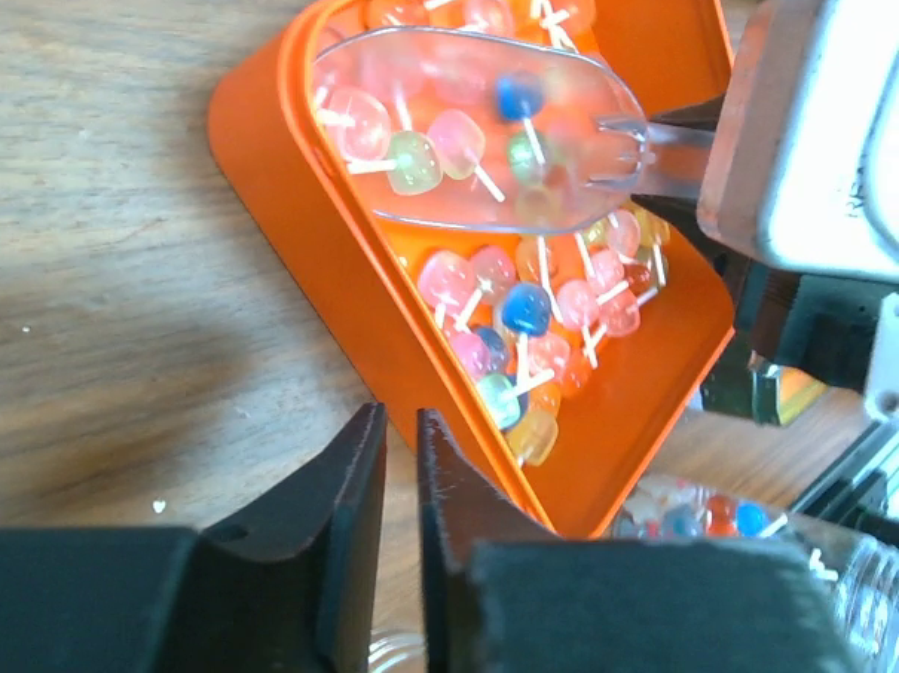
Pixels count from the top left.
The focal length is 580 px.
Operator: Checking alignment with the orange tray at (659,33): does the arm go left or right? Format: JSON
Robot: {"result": "right"}
